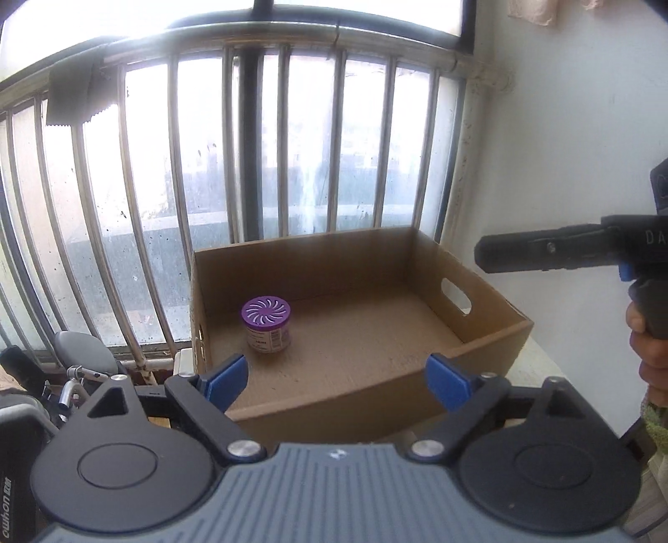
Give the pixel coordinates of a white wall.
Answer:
[585, 125]

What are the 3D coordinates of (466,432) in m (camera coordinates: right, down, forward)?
(0.031, 0.036, 0.066)

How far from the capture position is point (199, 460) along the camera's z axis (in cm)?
5.4

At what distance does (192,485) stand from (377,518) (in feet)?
0.11

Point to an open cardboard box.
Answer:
(493,347)

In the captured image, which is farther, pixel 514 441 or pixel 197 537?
pixel 514 441

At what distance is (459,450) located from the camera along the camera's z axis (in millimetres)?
63

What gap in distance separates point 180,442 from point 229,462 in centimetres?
1.3

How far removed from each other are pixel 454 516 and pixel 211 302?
0.51 meters

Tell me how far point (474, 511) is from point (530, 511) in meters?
0.01

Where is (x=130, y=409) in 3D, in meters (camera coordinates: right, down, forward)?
(-0.059, 0.035, 0.069)

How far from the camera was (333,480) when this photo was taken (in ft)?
0.17

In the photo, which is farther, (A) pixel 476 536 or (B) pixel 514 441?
(B) pixel 514 441

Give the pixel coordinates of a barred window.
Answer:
(267, 159)

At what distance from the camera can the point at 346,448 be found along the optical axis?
0.202 ft

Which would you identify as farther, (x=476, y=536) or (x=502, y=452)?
(x=502, y=452)

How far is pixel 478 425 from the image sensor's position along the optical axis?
7.0 centimetres

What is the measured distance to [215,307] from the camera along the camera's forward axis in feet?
1.65

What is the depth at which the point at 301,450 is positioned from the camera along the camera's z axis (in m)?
0.06

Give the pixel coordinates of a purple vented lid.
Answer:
(266, 325)

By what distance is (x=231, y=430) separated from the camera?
6.8 centimetres
